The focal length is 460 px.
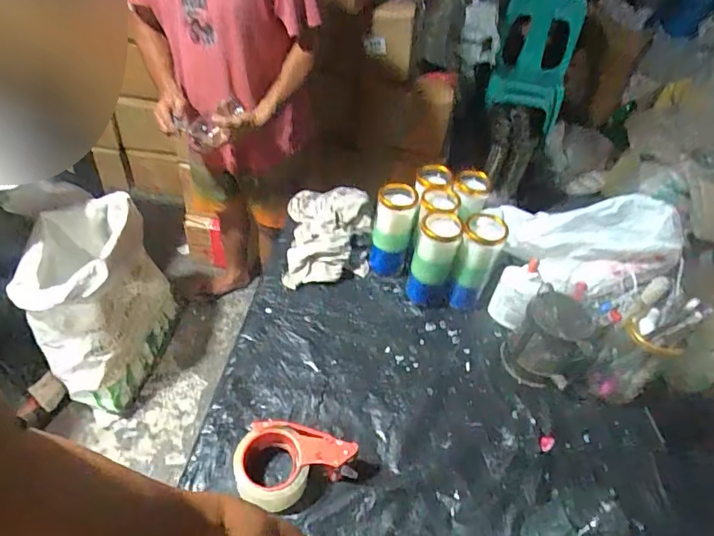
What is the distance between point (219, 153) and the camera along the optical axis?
1208 millimetres

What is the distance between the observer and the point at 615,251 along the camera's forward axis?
85.9 cm

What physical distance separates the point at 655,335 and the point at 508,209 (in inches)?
12.29

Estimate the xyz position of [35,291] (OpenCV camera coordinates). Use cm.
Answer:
(-77.7, 5.7, 107.3)

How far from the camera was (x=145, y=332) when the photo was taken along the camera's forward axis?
5.034 ft

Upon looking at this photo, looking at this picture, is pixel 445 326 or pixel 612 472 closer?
pixel 612 472

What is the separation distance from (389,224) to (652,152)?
1.902 m

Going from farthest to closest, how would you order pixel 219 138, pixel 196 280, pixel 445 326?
pixel 196 280
pixel 219 138
pixel 445 326

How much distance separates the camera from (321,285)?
90.9cm

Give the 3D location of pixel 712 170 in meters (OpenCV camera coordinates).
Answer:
(1.432, -0.394, 1.952)

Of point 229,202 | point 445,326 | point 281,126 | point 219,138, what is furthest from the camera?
point 229,202

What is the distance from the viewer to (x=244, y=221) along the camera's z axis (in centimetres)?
152.9

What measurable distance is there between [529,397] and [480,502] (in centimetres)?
21.1

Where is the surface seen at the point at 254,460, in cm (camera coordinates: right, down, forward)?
(-14.8, 27.7, 65.7)

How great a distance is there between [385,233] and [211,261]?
1340 millimetres

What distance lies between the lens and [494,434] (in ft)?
2.416

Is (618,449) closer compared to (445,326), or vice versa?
(618,449)

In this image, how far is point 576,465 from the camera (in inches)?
28.48

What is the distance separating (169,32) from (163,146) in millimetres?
876

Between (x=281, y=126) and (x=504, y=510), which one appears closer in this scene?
(x=504, y=510)

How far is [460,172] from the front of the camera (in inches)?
35.83

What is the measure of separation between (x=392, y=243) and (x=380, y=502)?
470 mm

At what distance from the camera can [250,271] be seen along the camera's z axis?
5.824 ft
